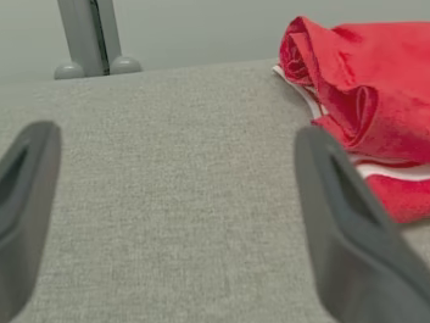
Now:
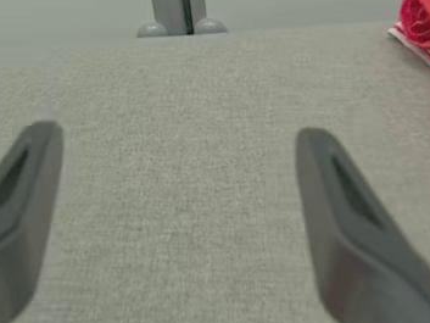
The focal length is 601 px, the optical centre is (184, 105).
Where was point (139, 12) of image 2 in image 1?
[55, 53]
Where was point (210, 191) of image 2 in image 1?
[93, 231]
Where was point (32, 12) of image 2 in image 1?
out of view
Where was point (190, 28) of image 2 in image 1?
[106, 67]
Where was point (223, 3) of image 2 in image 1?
[137, 41]
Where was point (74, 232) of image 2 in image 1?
out of view
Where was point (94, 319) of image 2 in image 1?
out of view
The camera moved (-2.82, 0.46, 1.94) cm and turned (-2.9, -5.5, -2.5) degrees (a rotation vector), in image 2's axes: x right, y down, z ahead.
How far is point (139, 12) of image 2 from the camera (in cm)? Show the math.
In image 1: (55, 53)
Lens distortion: small
With the camera's turn undone = (55, 53) rotated by (2.9, 5.5, 2.5) degrees = (117, 19)
Disparity in x = 117 − 139 = -22 px
Pixels from centre = 117 − 184 = -67 px
Depth = (focal length × move right − pixels from centre × move ahead) / disparity = (601 × (-2.82) − (-67) × 1.94) / (-22) = (-1694.82 − (-129.98)) / (-22) = -1564.84 / (-22) = 71.1 cm
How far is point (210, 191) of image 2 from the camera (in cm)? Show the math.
In image 1: (93, 231)
Lens distortion: small
With the camera's turn undone = (93, 231) rotated by (2.9, 5.5, 2.5) degrees = (147, 196)
Disparity in x = 147 − 210 = -63 px
Pixels from centre = 147 − 184 = -37 px
Depth = (focal length × move right − pixels from centre × move ahead) / disparity = (601 × (-2.82) − (-37) × 1.94) / (-63) = (-1694.82 − (-71.78)) / (-63) = -1623.04 / (-63) = 25.8 cm
